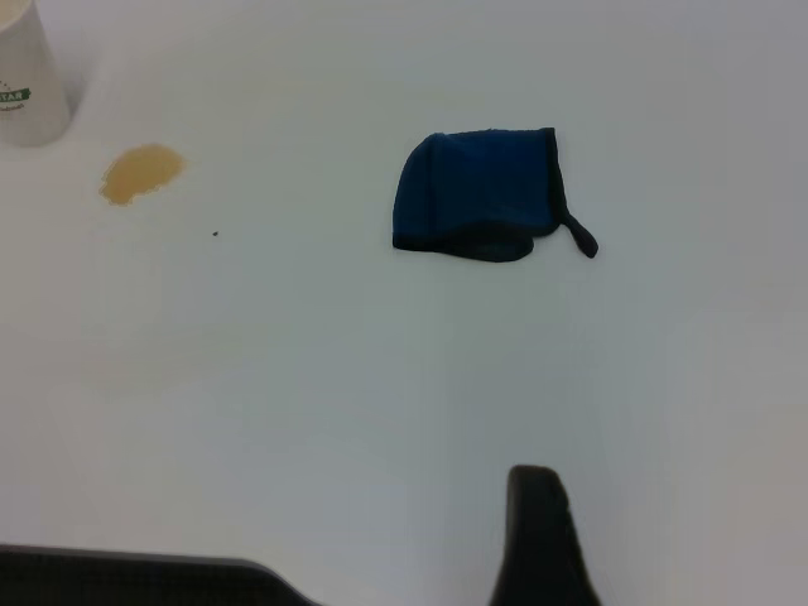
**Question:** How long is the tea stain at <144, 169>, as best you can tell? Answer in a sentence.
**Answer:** Physically, the tea stain at <144, 169> is about 0.069 m in length.

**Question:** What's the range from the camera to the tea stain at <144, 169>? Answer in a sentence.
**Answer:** In camera coordinates, the tea stain at <144, 169> has a depth of 0.636 m.

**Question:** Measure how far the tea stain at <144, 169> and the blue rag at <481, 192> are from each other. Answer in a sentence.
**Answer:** The estimated distance from the blue rag at <481, 192> to the tea stain at <144, 169> is 0.277 m.

